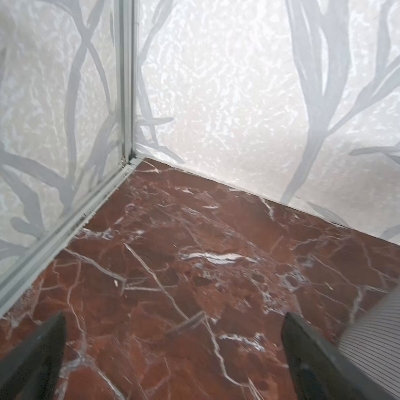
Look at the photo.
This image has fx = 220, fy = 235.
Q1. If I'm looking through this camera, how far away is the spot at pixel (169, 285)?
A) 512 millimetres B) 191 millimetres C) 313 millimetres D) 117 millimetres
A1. C) 313 millimetres

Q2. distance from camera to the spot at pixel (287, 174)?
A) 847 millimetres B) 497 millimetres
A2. B) 497 millimetres

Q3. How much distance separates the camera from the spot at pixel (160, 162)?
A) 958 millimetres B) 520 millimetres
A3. B) 520 millimetres

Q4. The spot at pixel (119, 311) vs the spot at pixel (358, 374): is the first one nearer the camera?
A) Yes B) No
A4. B) No

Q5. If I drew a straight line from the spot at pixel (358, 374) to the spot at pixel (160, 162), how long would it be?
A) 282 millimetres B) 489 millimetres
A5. B) 489 millimetres

